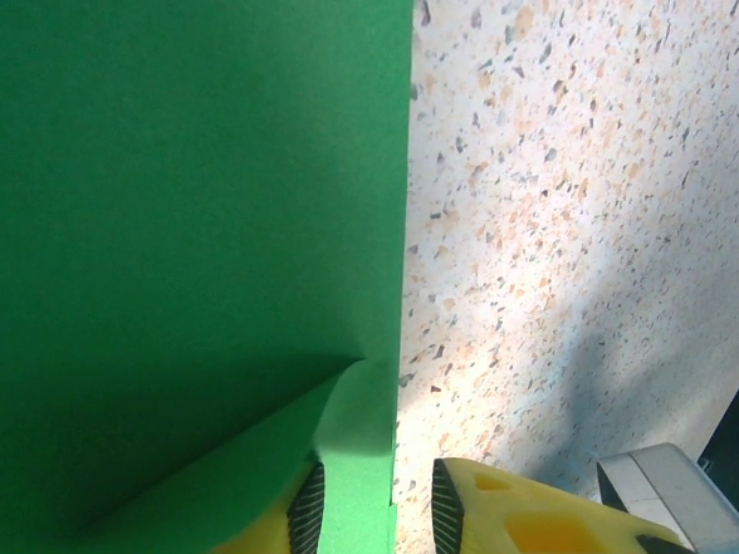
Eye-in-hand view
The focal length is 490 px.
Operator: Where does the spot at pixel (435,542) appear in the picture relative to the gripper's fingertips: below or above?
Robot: Below
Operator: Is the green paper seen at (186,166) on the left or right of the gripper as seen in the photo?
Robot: Left
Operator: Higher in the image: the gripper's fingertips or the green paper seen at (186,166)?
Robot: The green paper seen at (186,166)
